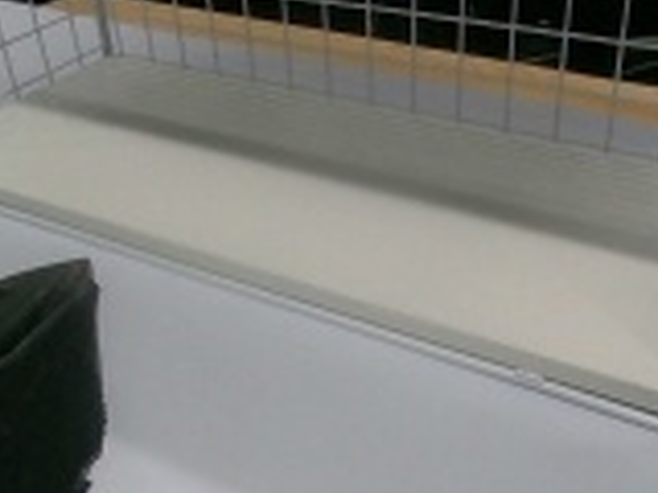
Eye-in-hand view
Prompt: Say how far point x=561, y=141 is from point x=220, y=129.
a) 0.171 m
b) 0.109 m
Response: a

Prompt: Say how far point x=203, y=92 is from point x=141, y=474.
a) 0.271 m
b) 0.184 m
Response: a

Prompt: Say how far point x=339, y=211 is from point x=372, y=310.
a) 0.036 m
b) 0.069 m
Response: b

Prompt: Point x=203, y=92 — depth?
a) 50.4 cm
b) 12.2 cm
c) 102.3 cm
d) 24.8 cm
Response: a

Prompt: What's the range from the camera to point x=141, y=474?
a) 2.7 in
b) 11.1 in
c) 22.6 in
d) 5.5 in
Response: b

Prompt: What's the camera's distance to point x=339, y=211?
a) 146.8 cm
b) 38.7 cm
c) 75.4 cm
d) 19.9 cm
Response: b

